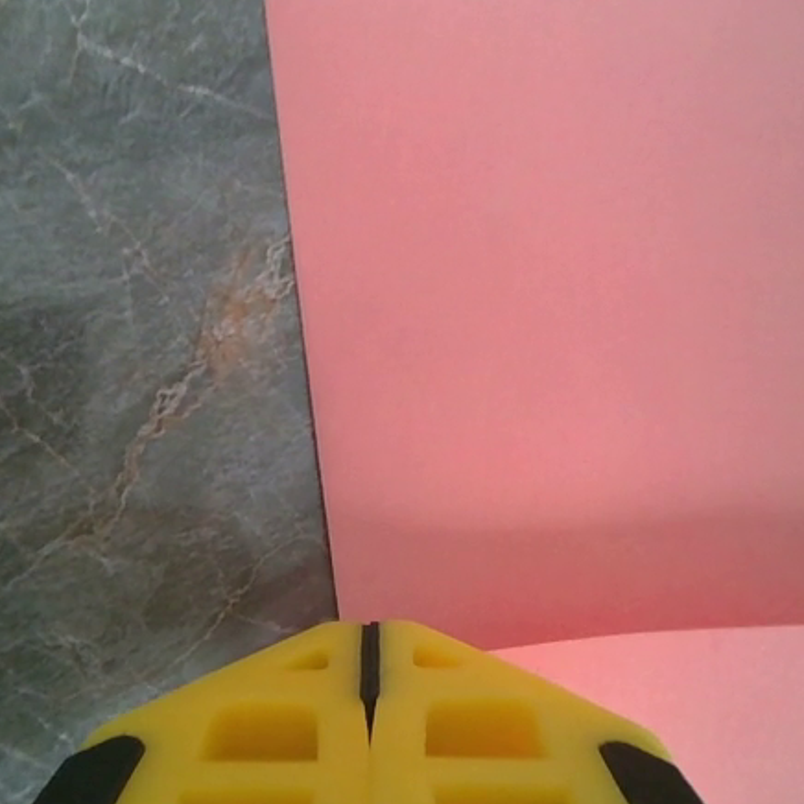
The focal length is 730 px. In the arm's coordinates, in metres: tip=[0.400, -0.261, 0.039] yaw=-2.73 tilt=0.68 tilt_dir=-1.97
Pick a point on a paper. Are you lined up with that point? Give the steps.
Paper: at (624, 203)
Where the gripper would land if lowered straight down: (289, 609)
Error right in the image ≈ 0.060 m
Error up in the image ≈ 0.068 m
Image right, in the arm's axes = (cos(yaw), sin(yaw)) = (cos(-2.73), sin(-2.73)) = (-0.916, -0.400)
Image up, in the arm's axes = (-sin(yaw), cos(yaw)) = (0.400, -0.916)
Move = error right * image right + error up * image up = 0.060 * (-0.916, -0.400) + 0.068 * (0.400, -0.916) = (-0.028, -0.086) m
Target = tip + move = (0.400, -0.261) + (-0.028, -0.086) = (0.372, -0.347) m
Length of the move = sqrt((-0.028)^2 + (-0.086)^2) = 0.090 m
Lined up (within 0.02 m)? 0.090 >= 0.02, so no
